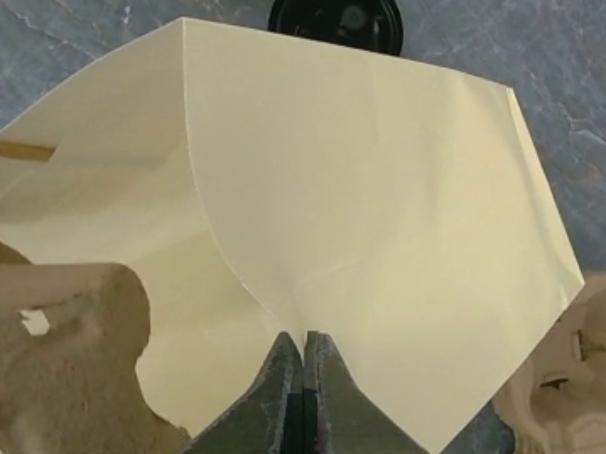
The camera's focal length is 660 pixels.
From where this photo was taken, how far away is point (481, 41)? around 49.1 centimeters
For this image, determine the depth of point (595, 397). around 42.7 centimeters
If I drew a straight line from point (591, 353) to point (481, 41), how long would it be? around 23.8 centimeters
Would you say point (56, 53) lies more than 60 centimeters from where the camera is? no
